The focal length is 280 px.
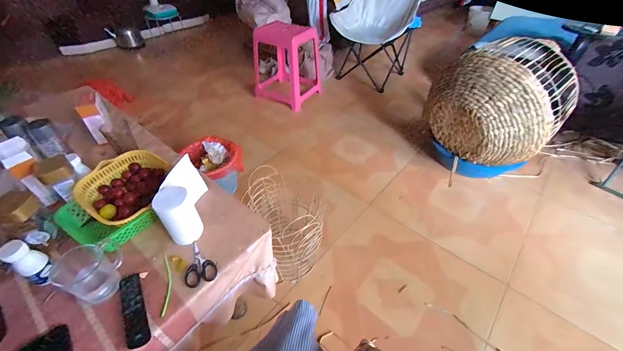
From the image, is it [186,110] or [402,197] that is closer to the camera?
[402,197]

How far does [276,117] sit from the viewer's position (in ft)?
5.876

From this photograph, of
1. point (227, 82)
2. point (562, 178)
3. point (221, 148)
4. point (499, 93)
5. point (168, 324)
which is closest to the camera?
point (168, 324)

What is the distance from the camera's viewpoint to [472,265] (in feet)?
3.579

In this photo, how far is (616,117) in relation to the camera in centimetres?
143.1

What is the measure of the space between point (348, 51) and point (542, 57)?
1356 mm

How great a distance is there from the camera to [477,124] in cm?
113.6

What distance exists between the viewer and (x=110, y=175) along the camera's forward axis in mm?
704

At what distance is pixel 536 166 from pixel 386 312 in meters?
1.181

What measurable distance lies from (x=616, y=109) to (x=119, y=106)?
108.35 inches

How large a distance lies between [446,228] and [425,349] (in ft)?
1.738

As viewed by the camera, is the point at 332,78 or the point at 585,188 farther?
the point at 332,78

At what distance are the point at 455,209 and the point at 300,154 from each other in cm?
80.9

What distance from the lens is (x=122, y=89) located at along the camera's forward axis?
176.8cm

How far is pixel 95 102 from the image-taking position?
84.8cm

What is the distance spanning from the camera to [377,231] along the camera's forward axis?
1.164m

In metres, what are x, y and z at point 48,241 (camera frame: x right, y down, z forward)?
(-0.593, 0.149, 0.625)

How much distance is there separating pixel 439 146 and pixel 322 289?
92.6 cm

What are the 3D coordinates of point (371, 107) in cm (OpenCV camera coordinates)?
(39.8, -45.3, 184.6)

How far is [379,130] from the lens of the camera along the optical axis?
1.690m

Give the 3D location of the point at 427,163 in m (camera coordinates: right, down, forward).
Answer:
(0.614, -0.065, 1.472)

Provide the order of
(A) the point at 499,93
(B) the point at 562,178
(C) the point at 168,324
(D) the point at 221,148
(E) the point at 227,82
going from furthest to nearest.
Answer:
(E) the point at 227,82 → (B) the point at 562,178 → (D) the point at 221,148 → (A) the point at 499,93 → (C) the point at 168,324
